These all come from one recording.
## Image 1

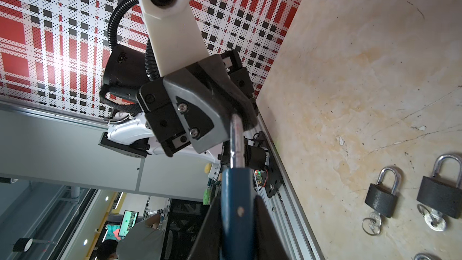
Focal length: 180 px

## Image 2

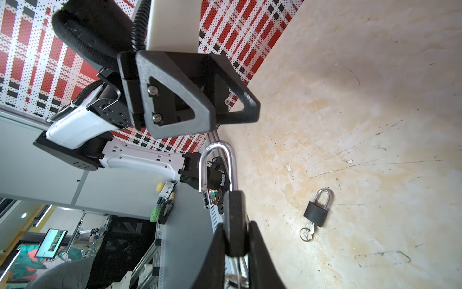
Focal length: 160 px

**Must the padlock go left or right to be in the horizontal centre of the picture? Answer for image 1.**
left

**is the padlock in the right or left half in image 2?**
right

